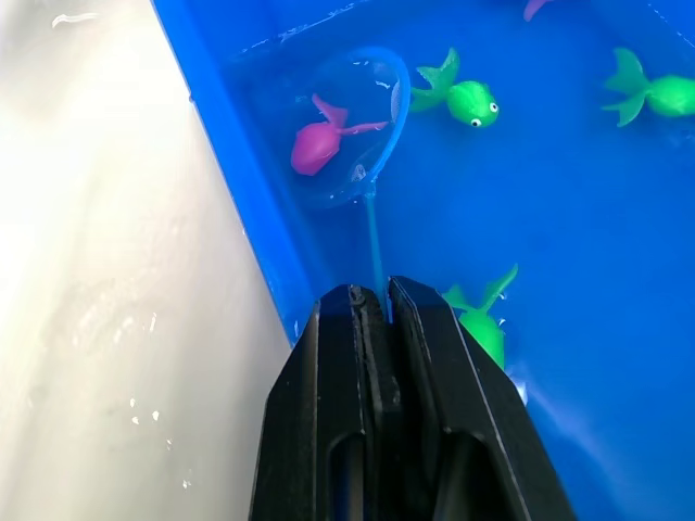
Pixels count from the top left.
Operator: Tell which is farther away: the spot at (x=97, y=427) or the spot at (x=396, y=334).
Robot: The spot at (x=97, y=427).
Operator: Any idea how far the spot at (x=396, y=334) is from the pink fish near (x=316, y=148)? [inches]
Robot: 4.4 in.
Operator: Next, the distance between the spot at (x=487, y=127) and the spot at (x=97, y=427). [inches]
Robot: 8.3 in.
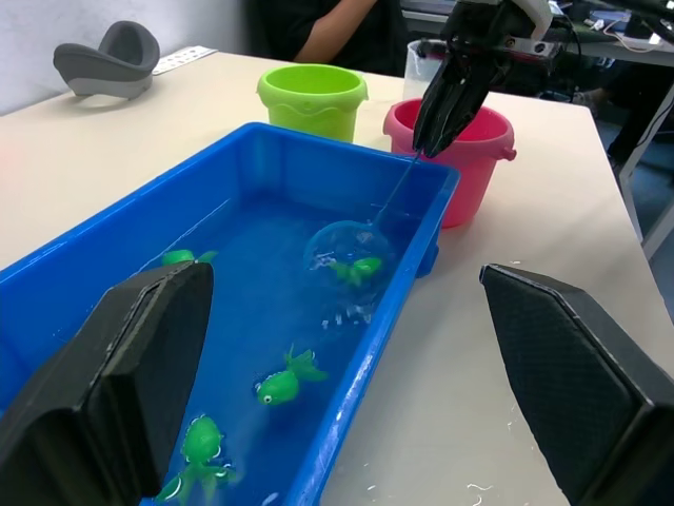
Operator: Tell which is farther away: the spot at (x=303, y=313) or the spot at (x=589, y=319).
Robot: The spot at (x=303, y=313).
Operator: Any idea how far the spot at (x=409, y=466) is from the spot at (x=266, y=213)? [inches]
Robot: 9.9 in.
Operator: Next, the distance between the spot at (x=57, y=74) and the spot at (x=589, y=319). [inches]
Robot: 32.3 in.
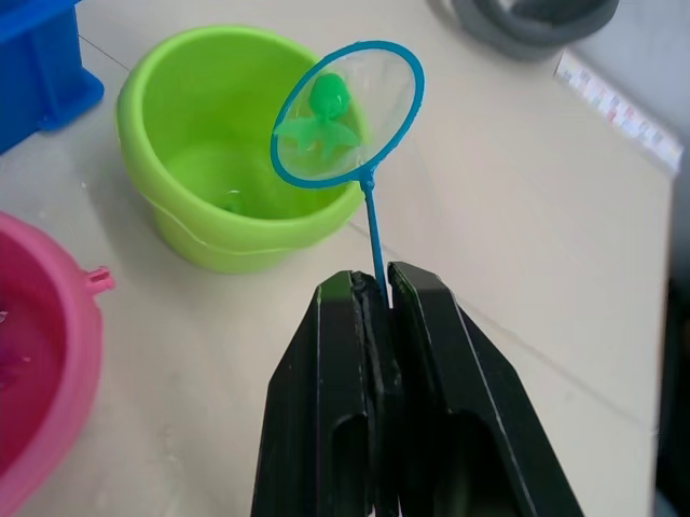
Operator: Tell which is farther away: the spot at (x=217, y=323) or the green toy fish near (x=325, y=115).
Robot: The spot at (x=217, y=323).
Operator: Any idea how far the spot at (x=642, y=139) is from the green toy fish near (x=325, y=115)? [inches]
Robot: 20.6 in.
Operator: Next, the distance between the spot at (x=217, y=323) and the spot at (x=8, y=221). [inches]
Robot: 4.6 in.
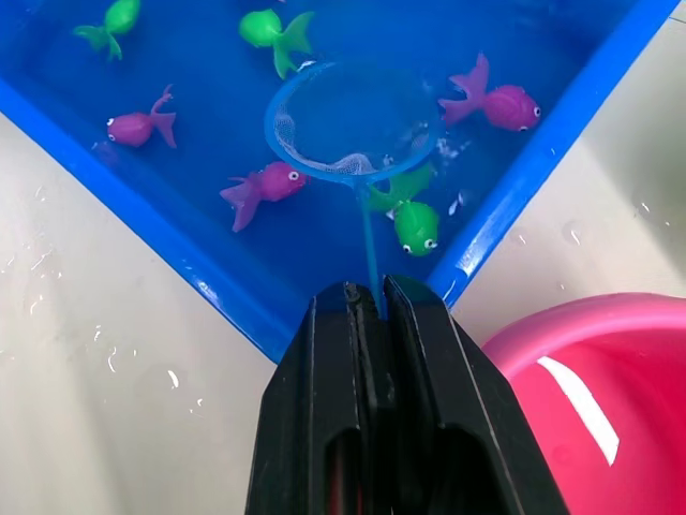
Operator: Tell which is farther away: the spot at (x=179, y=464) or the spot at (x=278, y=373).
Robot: The spot at (x=179, y=464).
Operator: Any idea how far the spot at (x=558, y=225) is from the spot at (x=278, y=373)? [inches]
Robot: 6.9 in.
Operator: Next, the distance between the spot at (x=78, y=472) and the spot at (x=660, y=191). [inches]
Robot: 12.8 in.
